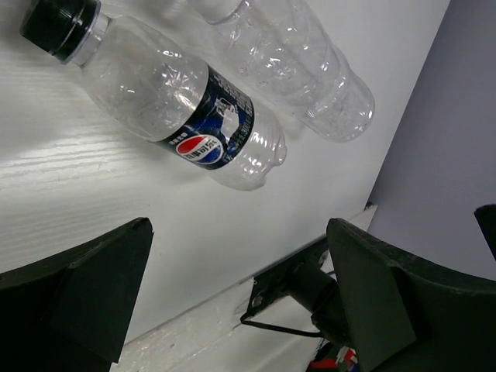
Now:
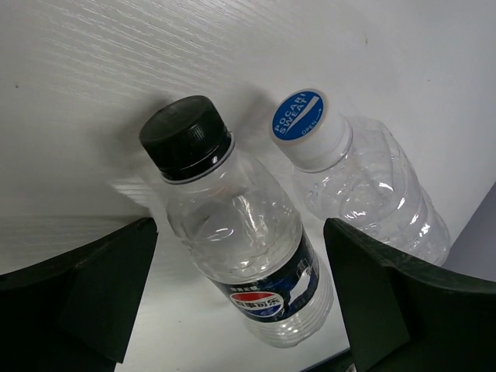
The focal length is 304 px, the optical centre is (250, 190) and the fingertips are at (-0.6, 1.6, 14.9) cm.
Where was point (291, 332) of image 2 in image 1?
[249, 172]
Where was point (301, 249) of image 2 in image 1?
[214, 90]
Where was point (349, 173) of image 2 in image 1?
[259, 28]
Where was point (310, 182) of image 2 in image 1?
[225, 36]
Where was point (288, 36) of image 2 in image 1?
out of view
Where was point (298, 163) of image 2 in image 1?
[203, 14]
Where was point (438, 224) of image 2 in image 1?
[355, 79]
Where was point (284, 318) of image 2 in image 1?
[232, 158]
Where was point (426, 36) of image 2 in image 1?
out of view
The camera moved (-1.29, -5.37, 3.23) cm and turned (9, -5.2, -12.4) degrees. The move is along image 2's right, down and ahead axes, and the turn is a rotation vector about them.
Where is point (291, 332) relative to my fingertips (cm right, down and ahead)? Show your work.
In image 1: (249, 172)
Lens distortion: small
Corrected for the turn = (249, 172) rotated by (-9, 5.2, 12.4) degrees = (275, 223)
Disparity in y = 223 - 332 = -109 px
Pixels from centre = 223 - 190 = 33 px
Depth = (focal length * move down - pixels from centre * move ahead) / disparity = (304 * (-5.37) - 33 * 3.23) / (-109) = (-1632.48 - 106.59) / (-109) = -1739.07 / (-109) = 16.0 cm
Right of the camera = (x - centre x) * depth / focal length = (291 - 250) * 16.0 / 304 = 2.2 cm
Down from the camera = (y - centre y) * depth / focal length = (332 - 190) * 16.0 / 304 = 7.5 cm
From the fingertips = (right, down, depth) - fingertips = (2.2, 7.5, 16.0) - (-0.6, 1.6, 14.9) = (2.8, 5.9, 1.1) cm
Is that point where the fingertips would close? no
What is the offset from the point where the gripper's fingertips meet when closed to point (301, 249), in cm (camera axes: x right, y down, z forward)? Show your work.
In image 1: (214, 90)
Lens distortion: small
Corrected for the turn = (214, 90) rotated by (-9, 5.2, 12.4) degrees = (259, 138)
Disparity in y = 138 - 249 = -111 px
Pixels from centre = 138 - 190 = -52 px
Depth = (focal length * move down - pixels from centre * move ahead) / disparity = (304 * (-5.37) - (-52) * 3.23) / (-111) = (-1632.48 - (-167.96)) / (-111) = -1464.52 / (-111) = 13.2 cm
Right of the camera = (x - centre x) * depth / focal length = (301 - 250) * 13.2 / 304 = 2.2 cm
Down from the camera = (y - centre y) * depth / focal length = (249 - 190) * 13.2 / 304 = 2.6 cm
From the fingertips = (right, down, depth) - fingertips = (2.2, 2.6, 13.2) - (-0.6, 1.6, 14.9) = (2.8, 1.0, -1.7) cm
Is that point where the fingertips would close? maybe
